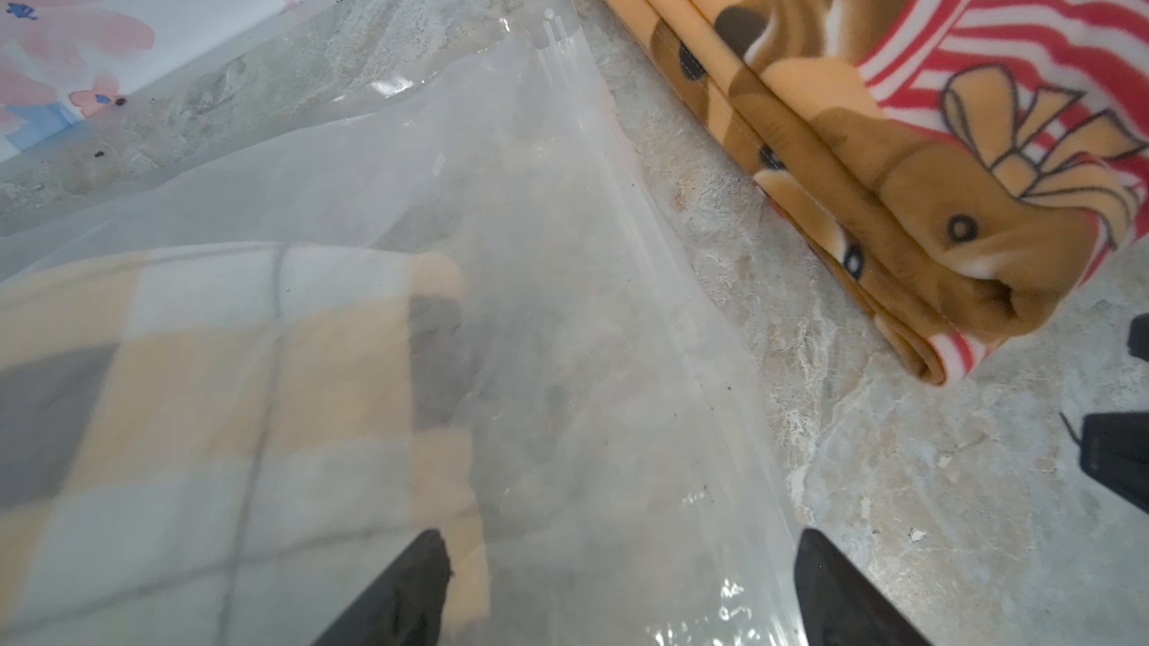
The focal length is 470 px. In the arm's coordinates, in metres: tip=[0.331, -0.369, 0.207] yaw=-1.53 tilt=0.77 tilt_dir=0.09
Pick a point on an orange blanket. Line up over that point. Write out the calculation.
Orange blanket: pixel (977, 77)
Going straight down, the gripper lands at: (639, 474)
Offset right in the image ≈ 0.210 m
Offset up in the image ≈ 0.214 m
Image right, in the arm's axes = (cos(yaw), sin(yaw)) = (cos(-1.53), sin(-1.53)) = (0.041, -0.999)
Image up, in the arm's axes = (-sin(yaw), cos(yaw)) = (0.999, 0.041)
Move = offset right * image right + offset up * image up = 0.210 * (0.041, -0.999) + 0.214 * (0.999, 0.041) = (0.222, -0.201) m
Goal = tip + move = (0.331, -0.369) + (0.222, -0.201) = (0.553, -0.570) m
Distance to move = sqrt(0.222^2 + (-0.201)^2) = 0.299 m
Already lined up (within 0.02 m)? 0.299 >= 0.02, so no
